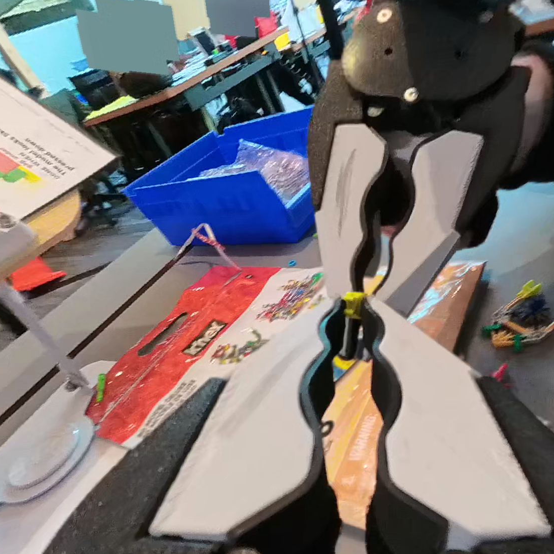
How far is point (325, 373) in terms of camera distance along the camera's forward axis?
9.8 centimetres

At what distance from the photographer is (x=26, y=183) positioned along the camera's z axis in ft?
1.23

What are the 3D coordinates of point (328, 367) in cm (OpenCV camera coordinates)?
(1.3, 2.3, 9.9)

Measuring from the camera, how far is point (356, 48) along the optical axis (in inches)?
7.60

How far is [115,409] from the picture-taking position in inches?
15.55

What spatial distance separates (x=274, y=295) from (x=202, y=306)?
9.2cm

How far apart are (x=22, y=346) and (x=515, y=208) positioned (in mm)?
657

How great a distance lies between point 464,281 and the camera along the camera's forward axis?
0.30 m

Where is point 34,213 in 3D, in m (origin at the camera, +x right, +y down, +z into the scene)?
(-0.178, -0.043, 0.364)

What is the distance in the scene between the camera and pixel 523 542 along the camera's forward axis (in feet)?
0.16

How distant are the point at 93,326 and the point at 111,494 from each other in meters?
0.56

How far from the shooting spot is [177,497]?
2.66 inches

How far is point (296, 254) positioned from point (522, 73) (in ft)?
1.19

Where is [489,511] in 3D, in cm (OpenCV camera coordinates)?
(3.4, 3.8, 5.5)

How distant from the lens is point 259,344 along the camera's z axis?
0.39 metres

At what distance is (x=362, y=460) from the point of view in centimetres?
22.4
